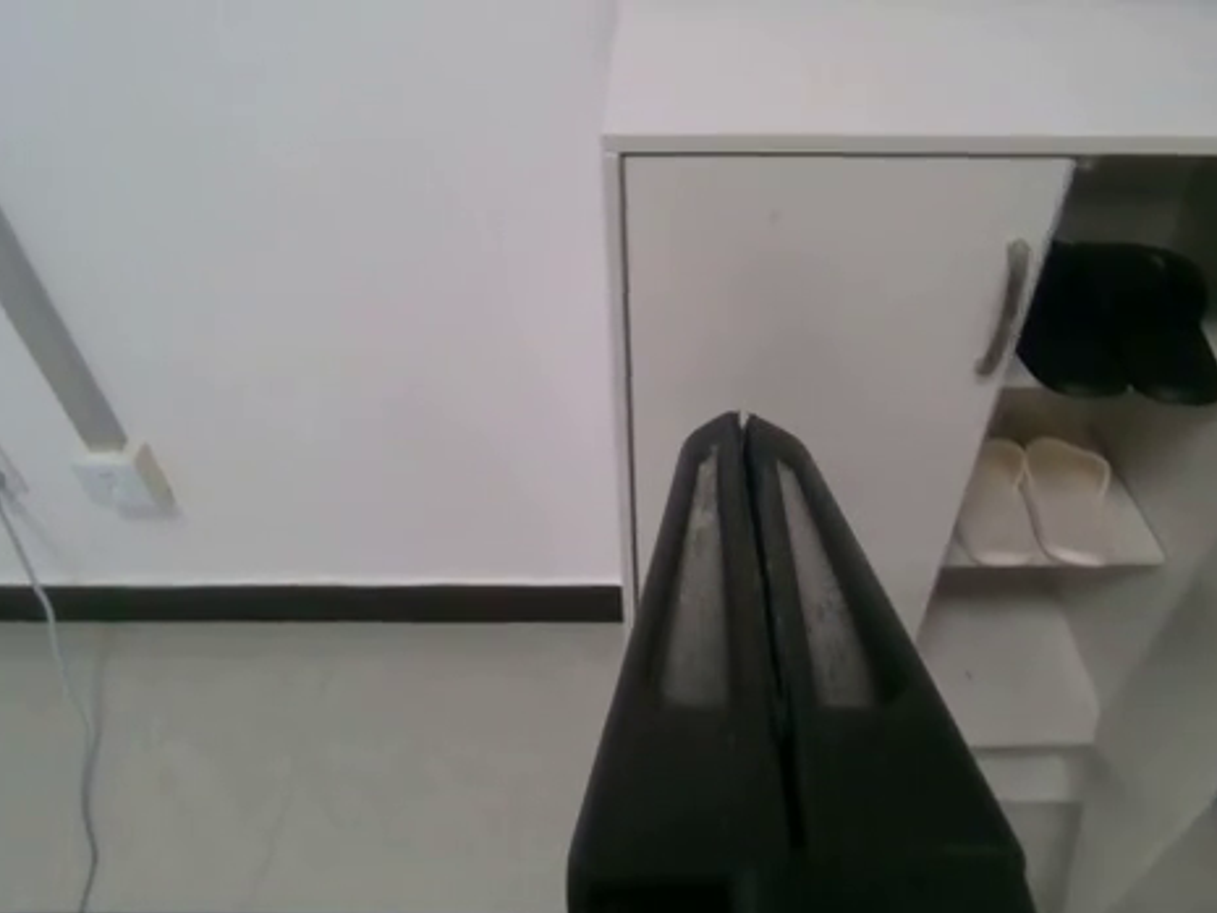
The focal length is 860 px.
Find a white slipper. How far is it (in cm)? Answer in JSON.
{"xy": [1069, 472], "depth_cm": 93.7}
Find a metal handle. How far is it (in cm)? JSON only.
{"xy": [1016, 247], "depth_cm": 54.2}
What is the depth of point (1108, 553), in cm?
86.9
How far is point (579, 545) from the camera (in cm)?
117.8
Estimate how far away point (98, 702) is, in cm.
117.5
